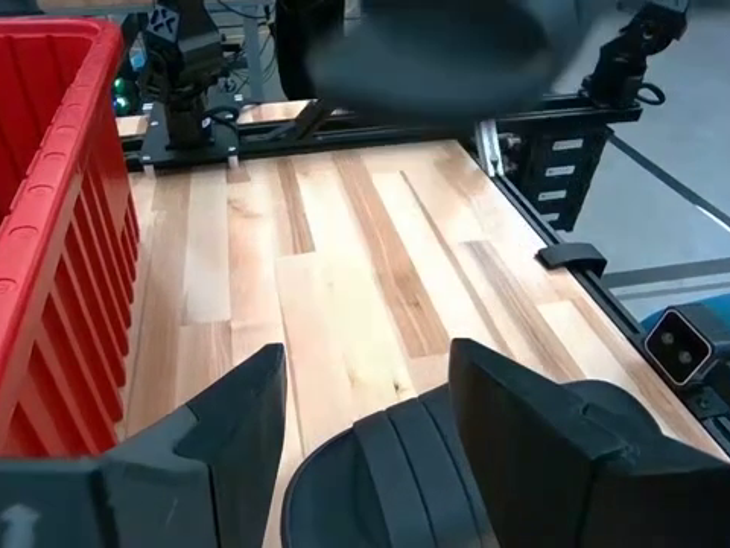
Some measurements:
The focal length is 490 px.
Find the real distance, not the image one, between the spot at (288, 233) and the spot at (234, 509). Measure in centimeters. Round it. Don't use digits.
forty-eight centimetres

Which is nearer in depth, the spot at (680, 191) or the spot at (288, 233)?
the spot at (288, 233)

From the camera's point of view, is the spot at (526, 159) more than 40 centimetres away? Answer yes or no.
yes

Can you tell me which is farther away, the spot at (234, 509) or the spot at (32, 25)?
the spot at (32, 25)

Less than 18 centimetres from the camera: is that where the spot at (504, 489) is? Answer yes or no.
yes

